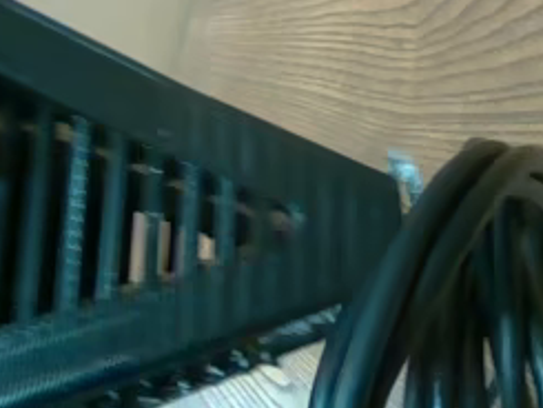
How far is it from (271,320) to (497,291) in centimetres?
5.2

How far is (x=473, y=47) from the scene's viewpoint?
0.406m

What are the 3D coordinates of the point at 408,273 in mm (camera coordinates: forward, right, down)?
(92, 18, 9)

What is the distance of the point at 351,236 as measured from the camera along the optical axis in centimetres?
9.8

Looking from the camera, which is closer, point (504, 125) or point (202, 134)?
point (202, 134)

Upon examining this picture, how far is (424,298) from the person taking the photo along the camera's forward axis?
91 millimetres

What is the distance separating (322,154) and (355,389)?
1.31 inches

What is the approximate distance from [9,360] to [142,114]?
0.113 ft

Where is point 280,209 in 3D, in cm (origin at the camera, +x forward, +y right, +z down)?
(9.8, 0.1, 0.1)

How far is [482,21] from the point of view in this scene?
404 millimetres

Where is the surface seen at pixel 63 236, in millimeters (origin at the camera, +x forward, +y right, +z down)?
(97, -27, 4)

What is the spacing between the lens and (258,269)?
0.310 feet

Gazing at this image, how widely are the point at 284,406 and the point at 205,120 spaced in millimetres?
441

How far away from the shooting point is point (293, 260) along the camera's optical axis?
0.096 m

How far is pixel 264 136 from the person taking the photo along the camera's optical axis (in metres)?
0.099

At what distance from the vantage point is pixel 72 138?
9.9 centimetres

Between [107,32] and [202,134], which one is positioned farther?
[107,32]

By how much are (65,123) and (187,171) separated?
0.057ft

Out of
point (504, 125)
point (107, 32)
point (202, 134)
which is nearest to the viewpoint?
point (202, 134)

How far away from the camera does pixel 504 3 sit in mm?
390

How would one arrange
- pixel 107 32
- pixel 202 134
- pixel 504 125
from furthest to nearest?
pixel 107 32 → pixel 504 125 → pixel 202 134

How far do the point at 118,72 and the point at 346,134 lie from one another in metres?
0.422
